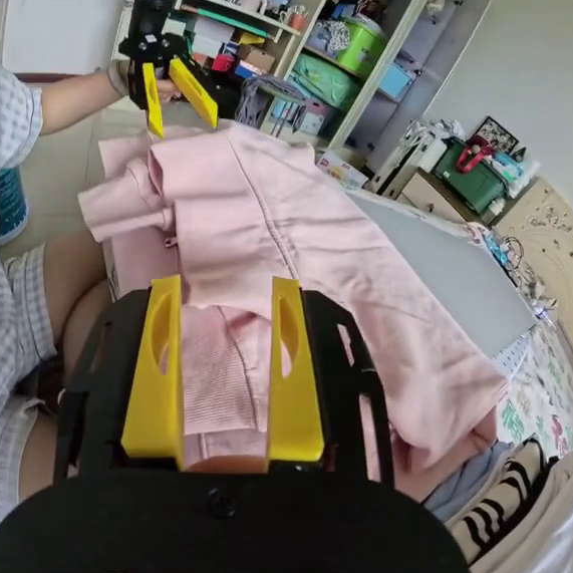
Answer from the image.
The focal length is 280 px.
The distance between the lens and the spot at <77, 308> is 385 millimetres.
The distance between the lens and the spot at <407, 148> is 1782 millimetres.
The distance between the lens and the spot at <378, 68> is 1684 millimetres.
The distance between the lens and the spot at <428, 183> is 1651 millimetres.
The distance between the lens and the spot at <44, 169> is 832 millimetres.
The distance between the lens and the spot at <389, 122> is 2203 millimetres.
